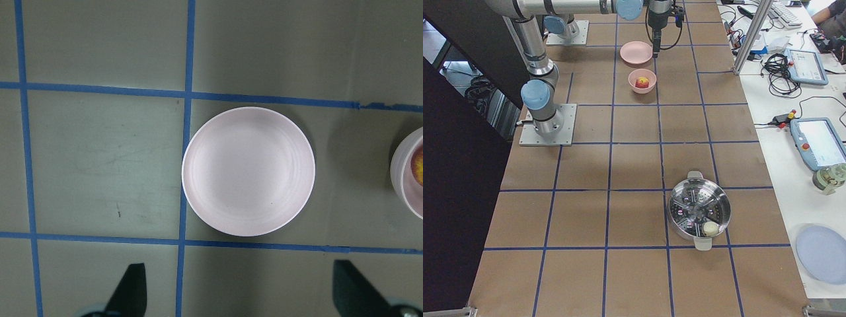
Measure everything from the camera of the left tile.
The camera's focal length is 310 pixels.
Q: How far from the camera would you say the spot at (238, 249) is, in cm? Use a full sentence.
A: The z-distance from the camera to the spot at (238, 249) is 51.1 cm.
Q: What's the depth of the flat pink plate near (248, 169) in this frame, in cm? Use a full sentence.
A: From the lens, the flat pink plate near (248, 169) is about 47.6 cm away.
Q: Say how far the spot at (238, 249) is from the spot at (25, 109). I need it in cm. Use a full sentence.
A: Taking depth into account, the spot at (238, 249) and the spot at (25, 109) are 39.6 cm apart.
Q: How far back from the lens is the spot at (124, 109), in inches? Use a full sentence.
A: The spot at (124, 109) appears at a camera distance of 17.9 in.
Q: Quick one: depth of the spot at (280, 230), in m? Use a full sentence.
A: The distance between the lens and the spot at (280, 230) is 0.505 m.
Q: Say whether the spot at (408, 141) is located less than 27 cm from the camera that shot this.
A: nope
